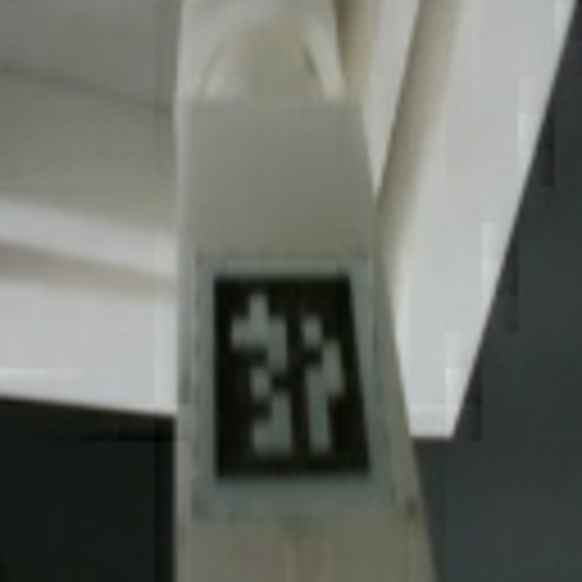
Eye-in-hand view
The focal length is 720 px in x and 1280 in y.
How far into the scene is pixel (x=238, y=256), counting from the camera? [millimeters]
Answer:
106 mm.
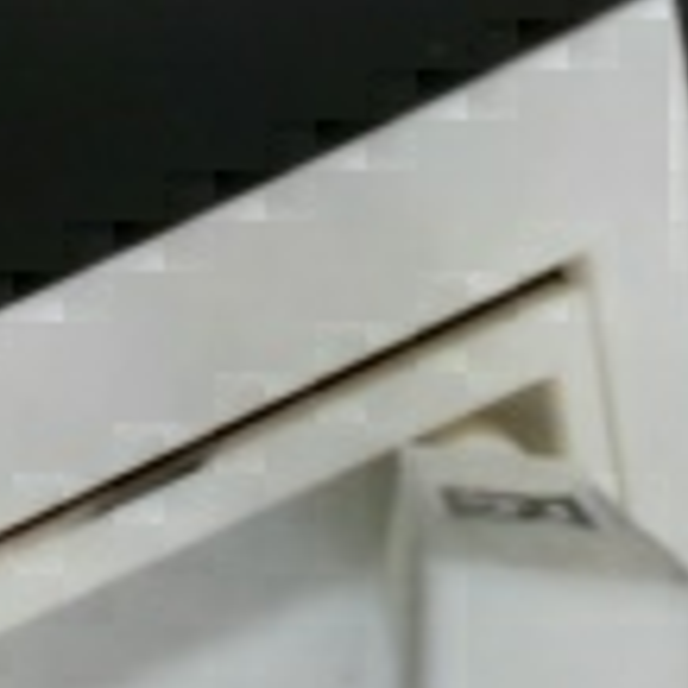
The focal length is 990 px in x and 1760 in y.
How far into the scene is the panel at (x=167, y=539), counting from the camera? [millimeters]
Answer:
168 mm.
